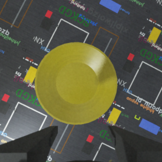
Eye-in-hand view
As far as I can tell, the plate at (75, 83) is 20cm from the camera.
As far as I can tell, the point at (114, 107) is 20cm from the camera.
As far as I can tell, the point at (154, 52) is 20cm from the camera.
As far as I can tell, the point at (157, 84) is 20cm from the camera.
As far as I can tell, the point at (117, 77) is 20cm from the camera.
As far as I can tell, the point at (81, 12) is 20cm from the camera.
The camera is separated from the point at (82, 33) by 20cm.
The distance between the lens and the point at (52, 124) is 20cm.
